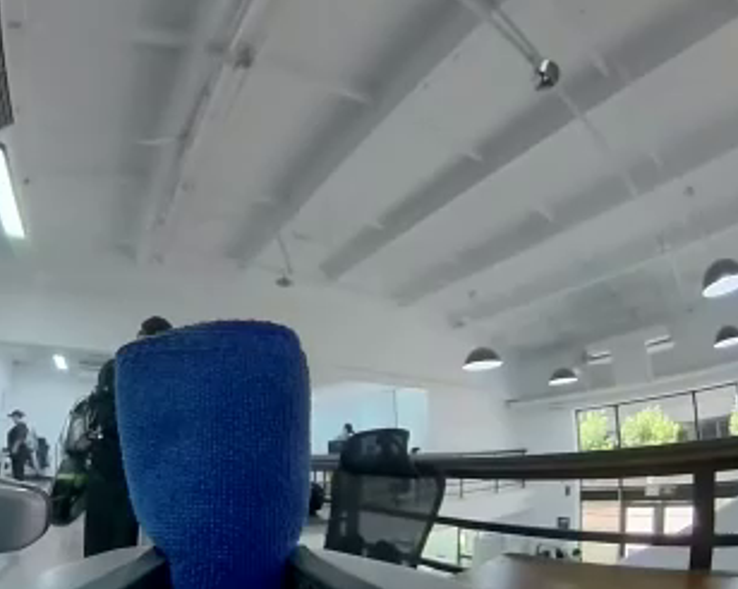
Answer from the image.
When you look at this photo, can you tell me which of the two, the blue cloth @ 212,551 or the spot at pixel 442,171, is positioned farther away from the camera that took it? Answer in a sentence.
As for the blue cloth @ 212,551 and the spot at pixel 442,171, the farther away is the spot at pixel 442,171.
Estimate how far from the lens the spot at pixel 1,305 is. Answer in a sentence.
The camera sees the spot at pixel 1,305 at a depth of 2.64 metres.
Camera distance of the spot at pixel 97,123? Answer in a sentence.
The distance between the lens and the spot at pixel 97,123 is 2.24 metres.
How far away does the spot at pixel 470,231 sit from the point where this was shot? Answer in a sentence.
The camera's distance to the spot at pixel 470,231 comes out to 4.81 metres.
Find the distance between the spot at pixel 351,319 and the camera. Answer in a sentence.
The estimated depth of the spot at pixel 351,319 from the camera is 5.62 metres.
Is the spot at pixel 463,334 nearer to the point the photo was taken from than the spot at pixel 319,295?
nope
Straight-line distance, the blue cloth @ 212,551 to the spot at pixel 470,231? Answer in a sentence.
The 3D distance between the blue cloth @ 212,551 and the spot at pixel 470,231 comes to 4.99 metres.
